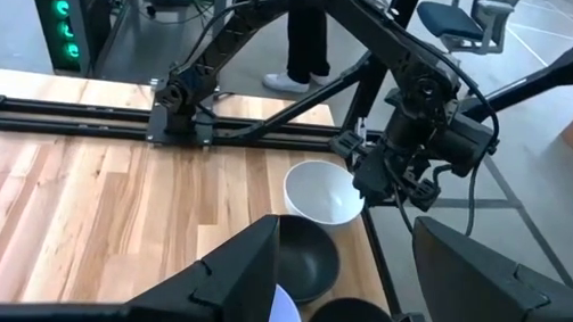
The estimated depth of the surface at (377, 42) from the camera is 19.2 inches.
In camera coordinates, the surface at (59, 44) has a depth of 85.3 inches.
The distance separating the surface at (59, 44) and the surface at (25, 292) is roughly 80.1 inches.
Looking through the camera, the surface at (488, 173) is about 93.4 inches away.
